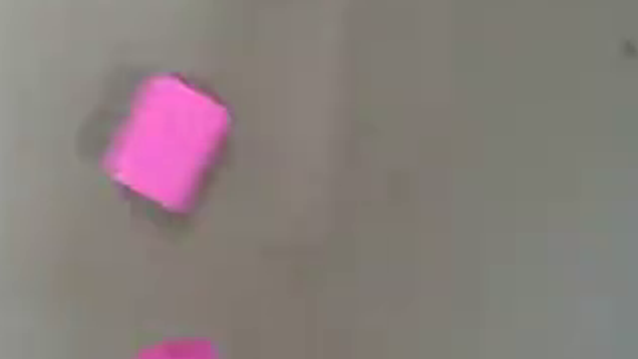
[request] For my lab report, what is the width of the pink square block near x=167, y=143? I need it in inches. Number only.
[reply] 1.0
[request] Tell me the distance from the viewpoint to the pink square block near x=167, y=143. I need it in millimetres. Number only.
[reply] 219
